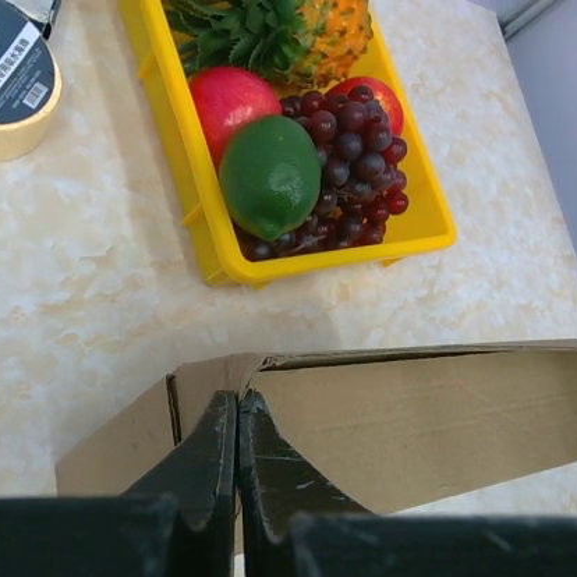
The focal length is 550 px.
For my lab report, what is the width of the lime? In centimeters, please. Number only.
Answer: 6.5
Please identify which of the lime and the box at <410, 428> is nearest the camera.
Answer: box
